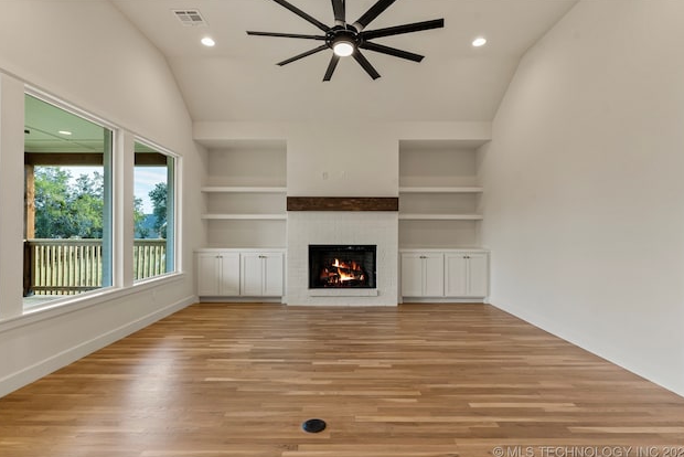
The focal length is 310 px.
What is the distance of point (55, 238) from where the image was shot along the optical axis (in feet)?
9.58

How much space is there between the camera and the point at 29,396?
7.31ft

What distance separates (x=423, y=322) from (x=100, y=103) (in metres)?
4.48

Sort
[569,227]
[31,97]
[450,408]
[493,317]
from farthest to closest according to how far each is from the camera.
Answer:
[493,317], [569,227], [31,97], [450,408]

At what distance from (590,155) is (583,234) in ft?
2.68

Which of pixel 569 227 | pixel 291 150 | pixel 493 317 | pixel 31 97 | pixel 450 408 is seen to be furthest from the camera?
pixel 291 150

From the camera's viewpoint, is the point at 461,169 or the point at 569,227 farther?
the point at 461,169

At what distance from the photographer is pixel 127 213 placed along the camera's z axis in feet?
12.0

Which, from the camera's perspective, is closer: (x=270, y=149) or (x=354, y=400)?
(x=354, y=400)

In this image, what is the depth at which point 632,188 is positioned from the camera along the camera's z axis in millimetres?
2733

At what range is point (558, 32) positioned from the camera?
369 centimetres

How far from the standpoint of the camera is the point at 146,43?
4.02 metres

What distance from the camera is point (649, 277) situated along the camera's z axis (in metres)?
2.58

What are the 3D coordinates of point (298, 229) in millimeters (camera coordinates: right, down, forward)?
(-733, 10, 5293)

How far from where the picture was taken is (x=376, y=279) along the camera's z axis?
5257mm

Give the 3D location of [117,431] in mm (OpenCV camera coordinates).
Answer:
(-1325, 1195, 1852)

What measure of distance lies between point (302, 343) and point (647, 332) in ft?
10.1

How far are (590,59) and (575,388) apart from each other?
10.3 ft

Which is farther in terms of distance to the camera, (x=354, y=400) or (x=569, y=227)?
(x=569, y=227)

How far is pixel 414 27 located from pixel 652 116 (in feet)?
6.80

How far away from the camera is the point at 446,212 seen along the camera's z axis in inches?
236

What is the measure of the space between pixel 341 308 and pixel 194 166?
3.45 metres

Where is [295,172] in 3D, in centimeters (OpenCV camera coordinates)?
(-80, -94, 534)
